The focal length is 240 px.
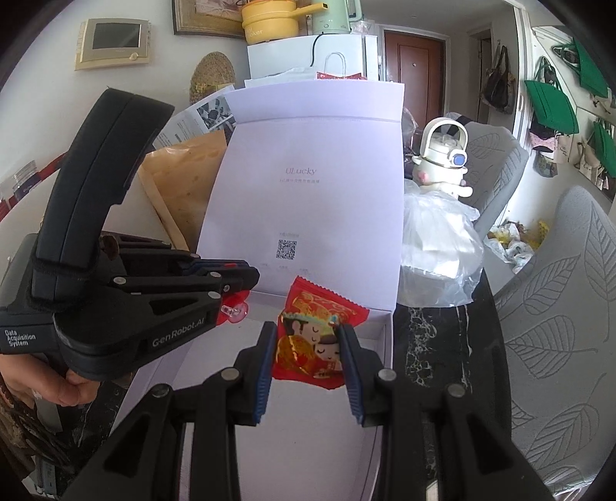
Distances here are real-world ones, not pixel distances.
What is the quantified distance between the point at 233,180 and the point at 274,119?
0.102m

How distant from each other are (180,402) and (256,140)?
29.4 cm

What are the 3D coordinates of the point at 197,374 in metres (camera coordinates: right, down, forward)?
(-0.122, 0.120, 0.225)

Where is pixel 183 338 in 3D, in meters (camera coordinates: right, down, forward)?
(-0.056, 0.032, 0.094)

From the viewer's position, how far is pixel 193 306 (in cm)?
9.9

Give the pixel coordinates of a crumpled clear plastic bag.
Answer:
(439, 247)

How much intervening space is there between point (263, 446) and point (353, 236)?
220 mm

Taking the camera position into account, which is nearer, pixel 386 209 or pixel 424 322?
pixel 386 209

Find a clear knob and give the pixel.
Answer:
(233, 310)

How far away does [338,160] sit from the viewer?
241 mm

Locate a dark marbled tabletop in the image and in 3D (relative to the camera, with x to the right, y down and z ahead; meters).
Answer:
[435,347], at (0.149, 0.093, 0.233)

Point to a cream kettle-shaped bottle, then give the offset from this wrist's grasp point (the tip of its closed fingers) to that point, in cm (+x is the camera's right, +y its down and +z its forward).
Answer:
(443, 154), offset (22.4, -22.1, 18.2)

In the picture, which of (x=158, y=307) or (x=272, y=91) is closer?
(x=158, y=307)

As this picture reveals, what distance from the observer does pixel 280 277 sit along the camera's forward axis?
9.15 inches

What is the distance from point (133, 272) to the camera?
0.393 feet

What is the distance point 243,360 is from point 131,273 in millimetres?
98

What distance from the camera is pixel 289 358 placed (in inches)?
4.51

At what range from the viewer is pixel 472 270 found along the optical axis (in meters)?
0.204

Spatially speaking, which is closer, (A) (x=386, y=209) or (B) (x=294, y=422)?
(B) (x=294, y=422)

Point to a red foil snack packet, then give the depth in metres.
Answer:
[308, 339], 0.117 metres

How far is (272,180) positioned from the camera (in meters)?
0.252

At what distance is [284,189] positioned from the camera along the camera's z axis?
0.247 m
